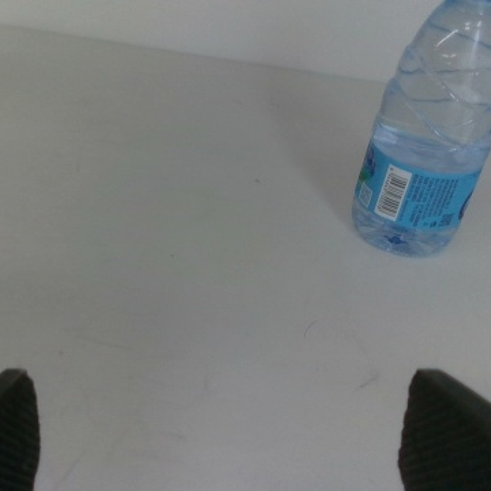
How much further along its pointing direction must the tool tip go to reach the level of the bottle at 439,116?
22.7 cm
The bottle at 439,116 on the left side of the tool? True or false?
false
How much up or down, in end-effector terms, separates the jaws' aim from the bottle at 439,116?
up: 2.1 cm
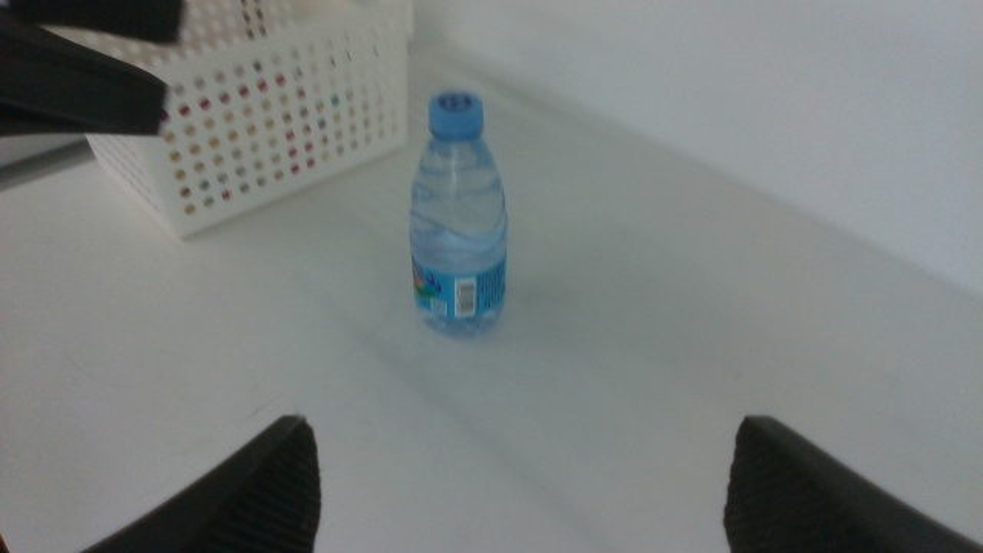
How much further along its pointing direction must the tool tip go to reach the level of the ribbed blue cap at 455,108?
30.0 cm
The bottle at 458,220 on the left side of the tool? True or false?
true
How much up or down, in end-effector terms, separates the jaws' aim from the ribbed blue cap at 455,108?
up: 2.3 cm
